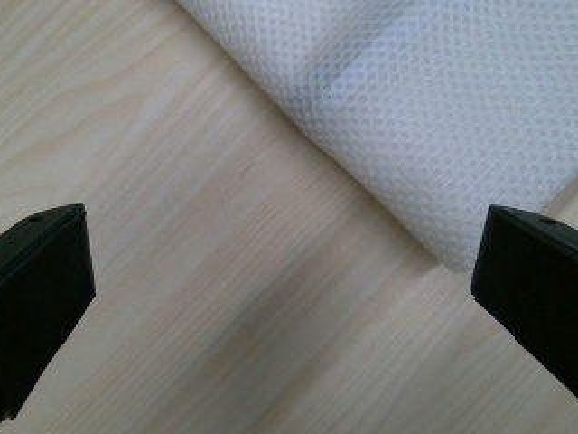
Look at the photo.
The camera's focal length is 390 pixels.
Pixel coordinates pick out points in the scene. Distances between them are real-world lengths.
(1) Tell me the distance between the spot at (103, 310) and the spot at (403, 28). Reply in plain English.
Solution: Close to 17.0 centimetres.
(2) camera to the spot at (230, 149) distance pls
Reply in plain English.
Solution: Depth: 17.1 centimetres.
(3) Depth estimate for the spot at (403, 28), please. Reply in plain English.
Solution: Depth: 16.5 centimetres.
(4) How far back from the lens is the spot at (165, 378)? Reply in plain English.
Solution: That's 15.3 centimetres.
(5) Along the viewing direction, how far away is the spot at (217, 47)? Reply in plain English.
Solution: Close to 17.9 centimetres.
(6) How much distance separates the camera from the spot at (111, 103)? Reply in plain English.
Solution: Its depth is about 17.1 centimetres.
(7) depth from camera for the spot at (103, 310)
Reply in plain English.
Solution: It's 15.6 centimetres away.
(8) How far is the spot at (161, 118) from me, looking through this camera? Reply in plain English.
Solution: Somewhere near 17.1 centimetres.
